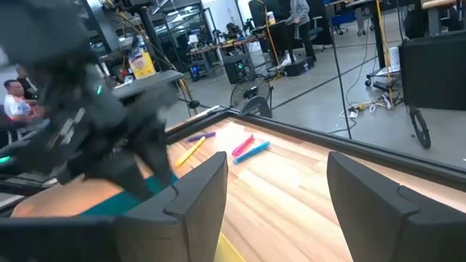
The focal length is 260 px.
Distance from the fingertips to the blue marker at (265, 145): seventeen inches.
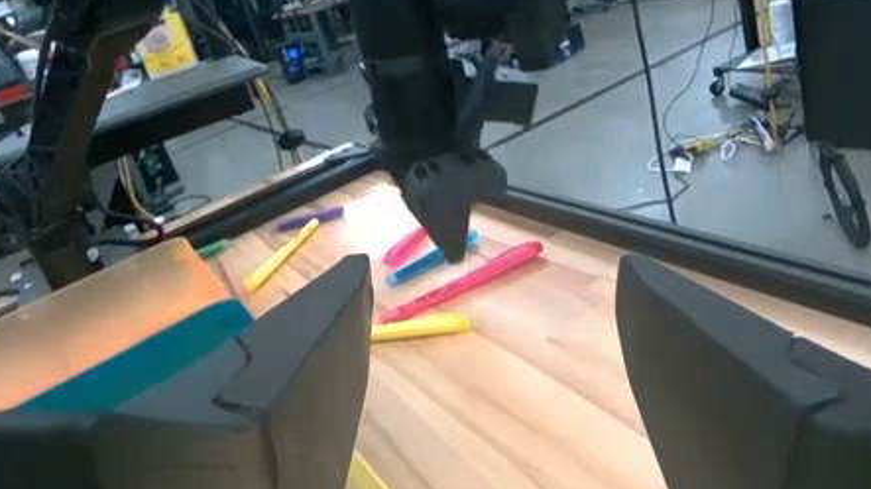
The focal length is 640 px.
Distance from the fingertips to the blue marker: seventeen inches.
